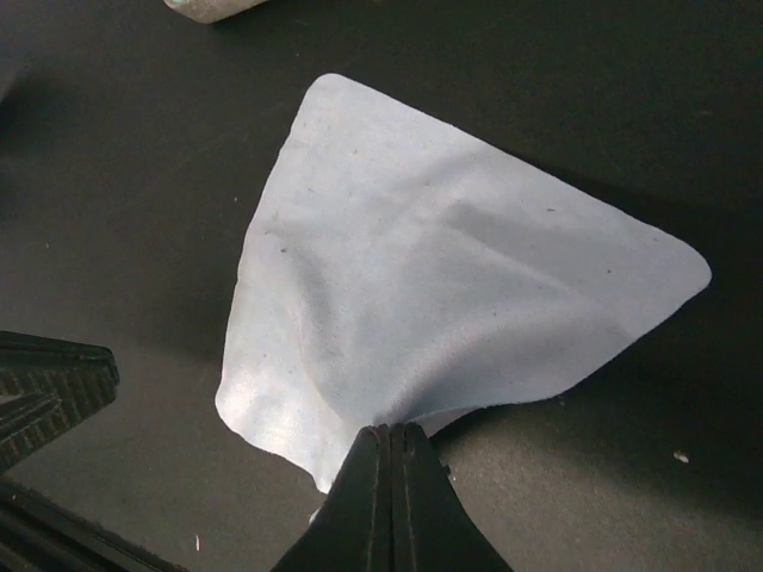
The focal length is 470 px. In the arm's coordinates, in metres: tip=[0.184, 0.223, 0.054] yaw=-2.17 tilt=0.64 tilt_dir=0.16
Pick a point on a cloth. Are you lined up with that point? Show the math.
Cloth: at (427, 280)
Where the gripper would land, going straight down: (456, 404)
Offset right in the image ~ -0.008 m
Offset up in the image ~ 0.035 m
Image right, in the arm's axes = (cos(yaw), sin(yaw)) = (cos(-2.17), sin(-2.17)) = (-0.564, -0.826)
Image up, in the arm's axes = (-sin(yaw), cos(yaw)) = (0.826, -0.564)
Move = offset right * image right + offset up * image up = -0.008 * (-0.564, -0.826) + 0.035 * (0.826, -0.564) = (0.033, -0.013) m
Goal = tip + move = (0.184, 0.223) + (0.033, -0.013) = (0.217, 0.210) m
Length of the move = sqrt(0.033**2 + (-0.013)**2) = 0.035 m
Lined up (within 0.02 m)? 0.035 >= 0.02, so no
